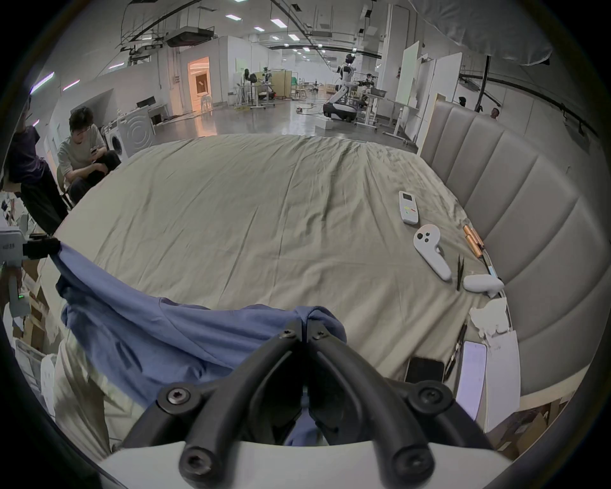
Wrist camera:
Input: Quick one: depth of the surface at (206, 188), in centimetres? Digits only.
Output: 46.1
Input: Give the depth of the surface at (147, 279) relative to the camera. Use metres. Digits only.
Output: 0.266
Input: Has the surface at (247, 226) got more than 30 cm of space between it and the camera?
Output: yes
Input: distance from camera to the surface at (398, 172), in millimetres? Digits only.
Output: 594
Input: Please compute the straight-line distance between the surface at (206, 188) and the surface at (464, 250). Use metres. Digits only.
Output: 0.740
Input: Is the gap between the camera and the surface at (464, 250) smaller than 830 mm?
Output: yes
